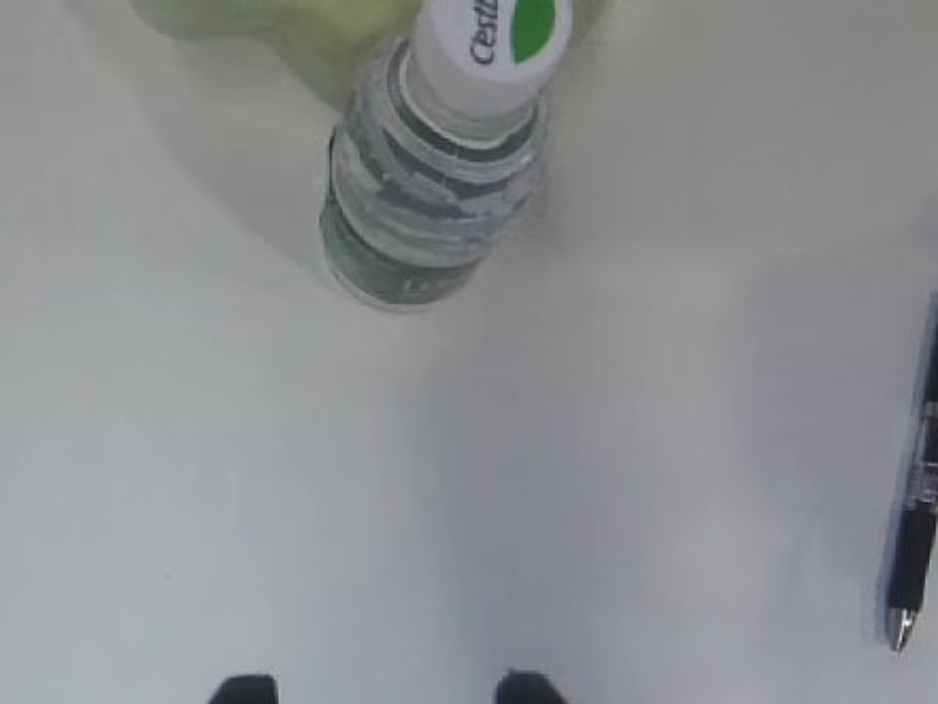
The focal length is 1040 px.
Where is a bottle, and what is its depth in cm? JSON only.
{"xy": [439, 139], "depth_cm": 25.5}
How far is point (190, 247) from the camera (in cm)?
39.2
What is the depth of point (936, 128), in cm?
41.9
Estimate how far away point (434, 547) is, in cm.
39.4
